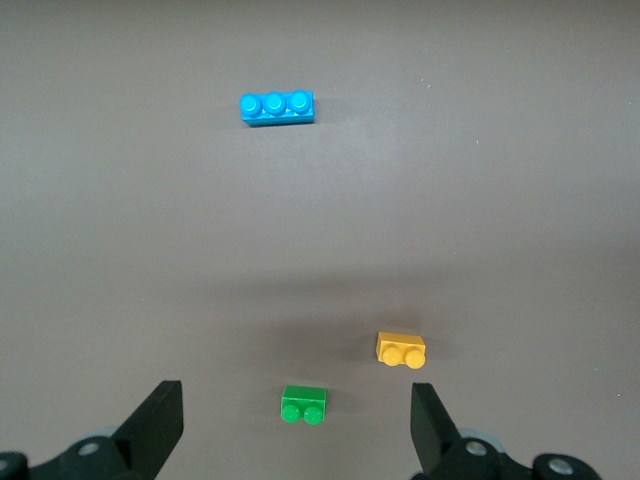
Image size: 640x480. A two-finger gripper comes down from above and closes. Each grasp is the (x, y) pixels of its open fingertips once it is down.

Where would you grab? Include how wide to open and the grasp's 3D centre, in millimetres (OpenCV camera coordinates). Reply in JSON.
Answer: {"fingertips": [[277, 89], [279, 129]], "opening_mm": 51, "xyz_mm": [-58, -177, 507]}

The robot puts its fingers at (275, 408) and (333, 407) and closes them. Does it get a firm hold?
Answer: Yes

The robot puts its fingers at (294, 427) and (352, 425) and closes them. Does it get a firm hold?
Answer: No

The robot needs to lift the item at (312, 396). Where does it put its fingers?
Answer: [[277, 409], [333, 395]]

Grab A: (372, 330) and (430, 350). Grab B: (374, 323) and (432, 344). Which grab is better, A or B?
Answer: A

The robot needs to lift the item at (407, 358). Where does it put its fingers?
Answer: [[369, 354], [429, 339]]

